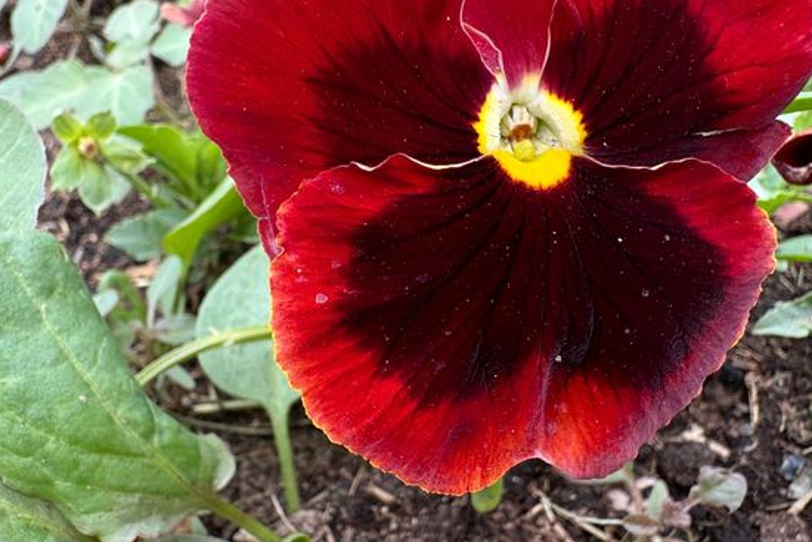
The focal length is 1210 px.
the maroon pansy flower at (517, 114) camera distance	11.5cm.
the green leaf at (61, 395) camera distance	13.3cm.
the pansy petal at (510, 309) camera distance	11.3cm.
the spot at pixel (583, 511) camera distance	16.3cm.
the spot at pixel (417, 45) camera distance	10.7cm.
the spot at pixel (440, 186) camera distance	11.1cm.
